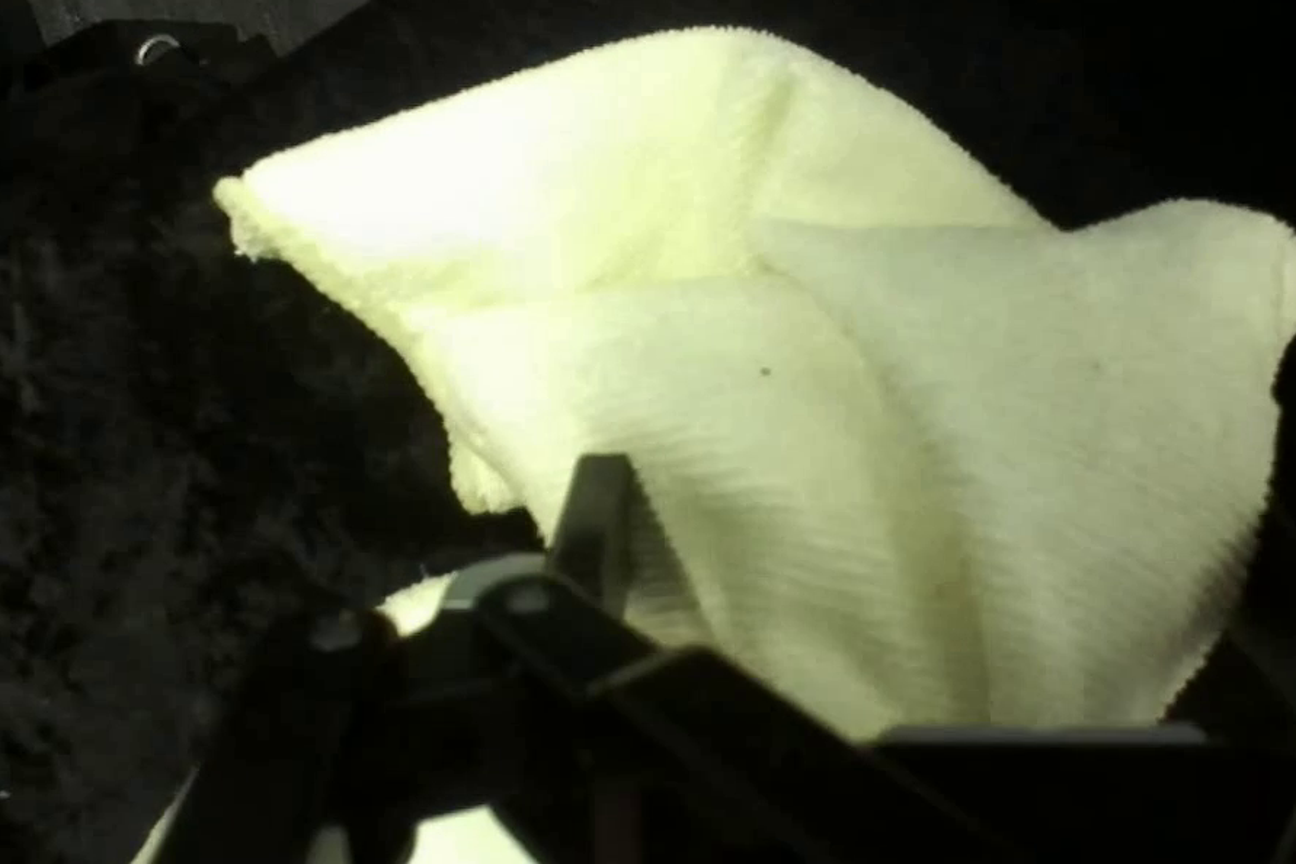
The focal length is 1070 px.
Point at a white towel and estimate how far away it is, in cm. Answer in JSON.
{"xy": [688, 265], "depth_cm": 18.0}
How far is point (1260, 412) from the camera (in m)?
0.147
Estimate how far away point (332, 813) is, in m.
0.086
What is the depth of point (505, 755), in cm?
11.4
